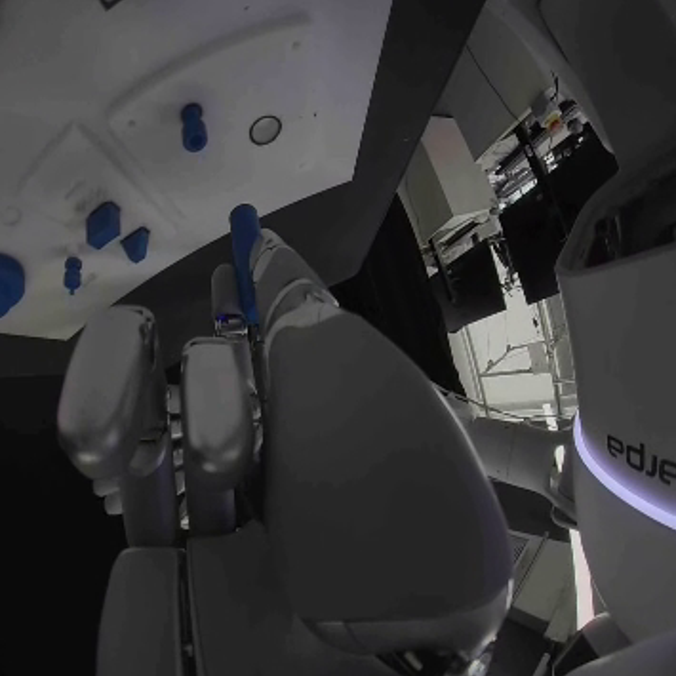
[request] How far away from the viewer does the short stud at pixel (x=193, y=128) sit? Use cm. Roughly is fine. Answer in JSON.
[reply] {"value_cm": 10}
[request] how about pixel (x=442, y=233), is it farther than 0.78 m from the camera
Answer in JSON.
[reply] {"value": true}
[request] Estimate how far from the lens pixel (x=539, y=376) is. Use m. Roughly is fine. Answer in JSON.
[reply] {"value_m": 3.07}
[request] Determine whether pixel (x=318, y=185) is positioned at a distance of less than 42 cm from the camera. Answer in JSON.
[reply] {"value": true}
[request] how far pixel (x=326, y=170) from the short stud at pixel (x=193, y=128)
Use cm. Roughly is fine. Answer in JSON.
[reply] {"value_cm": 15}
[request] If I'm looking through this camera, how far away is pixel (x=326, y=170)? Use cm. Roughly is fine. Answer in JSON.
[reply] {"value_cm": 23}
